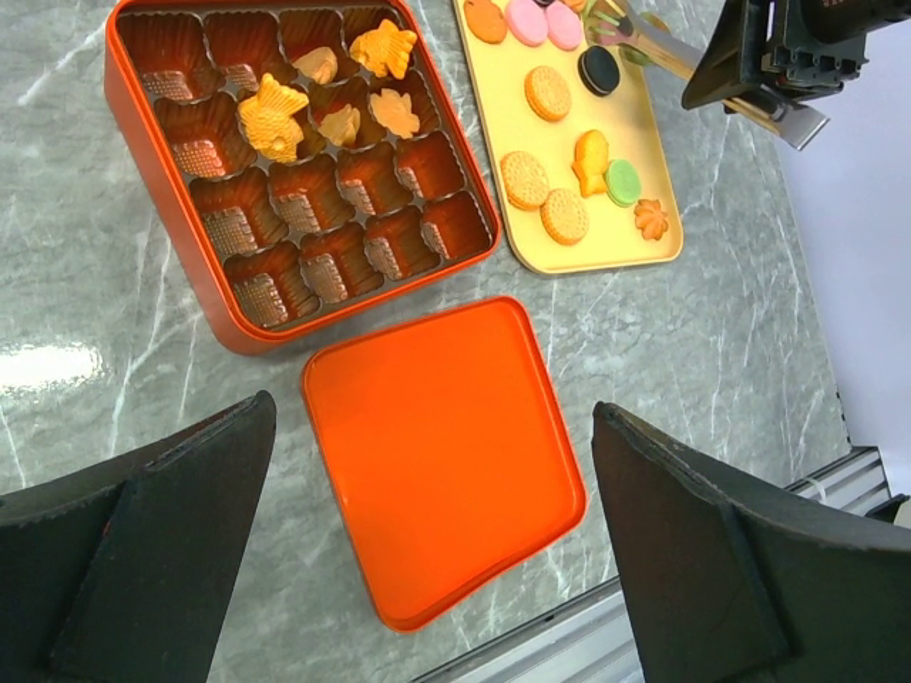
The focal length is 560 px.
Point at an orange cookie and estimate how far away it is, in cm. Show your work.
Position in the image: (548, 96)
Opposite edges: (535, 69), (560, 118)
Apparent size = sqrt((560 - 535)^2 + (118 - 69)^2) = 55 px
Actual size ≈ 4.7 cm
Distance = focal length * actual size / apparent size = 560 * 4.7 / 55 = 47.9 cm
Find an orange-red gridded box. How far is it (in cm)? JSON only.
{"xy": [131, 103], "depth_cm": 27.6}
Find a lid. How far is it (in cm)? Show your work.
Position in the image: (441, 430)
Opposite edges: (405, 323), (489, 579)
Apparent size = sqrt((489 - 405)^2 + (579 - 323)^2) = 269 px
Actual size ≈ 18.6 cm
Distance = focal length * actual size / apparent size = 560 * 18.6 / 269 = 38.7 cm
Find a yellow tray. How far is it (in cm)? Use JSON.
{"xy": [621, 114], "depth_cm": 55.0}
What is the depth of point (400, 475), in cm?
36.5
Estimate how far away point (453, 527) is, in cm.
37.9
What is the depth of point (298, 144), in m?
0.340
